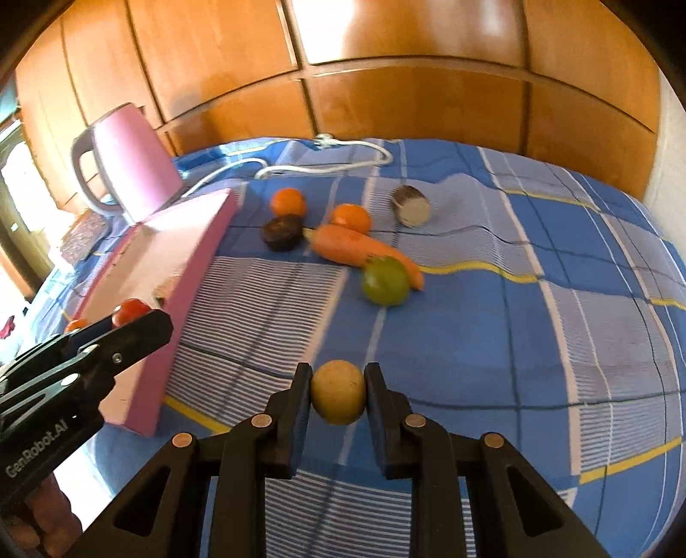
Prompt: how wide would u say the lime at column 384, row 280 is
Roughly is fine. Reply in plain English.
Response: Close to 3 cm.

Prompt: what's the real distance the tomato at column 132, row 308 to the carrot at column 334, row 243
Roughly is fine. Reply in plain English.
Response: Around 15 cm, point to point.

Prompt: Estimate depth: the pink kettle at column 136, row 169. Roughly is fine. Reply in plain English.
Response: The depth is 32 cm.

